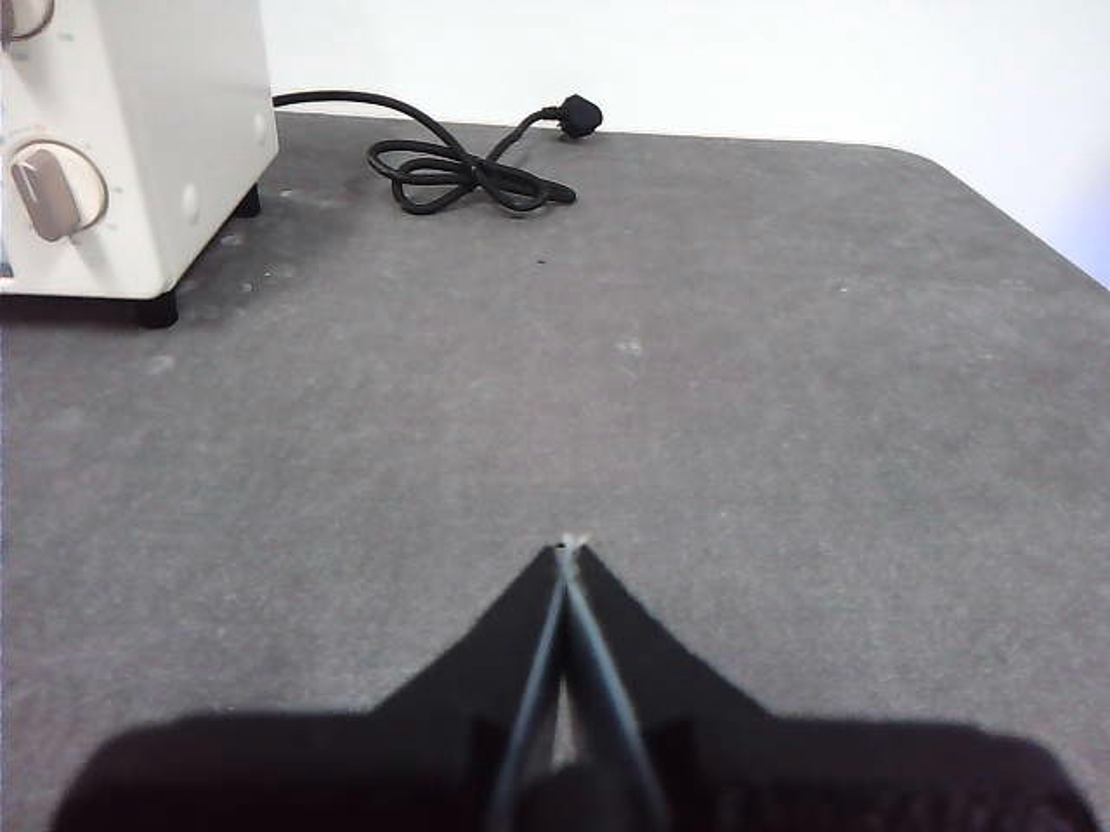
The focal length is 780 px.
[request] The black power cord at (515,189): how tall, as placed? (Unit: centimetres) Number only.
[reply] 2.8
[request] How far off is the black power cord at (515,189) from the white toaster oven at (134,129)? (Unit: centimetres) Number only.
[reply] 27.6
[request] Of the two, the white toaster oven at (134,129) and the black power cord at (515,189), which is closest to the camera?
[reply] white toaster oven
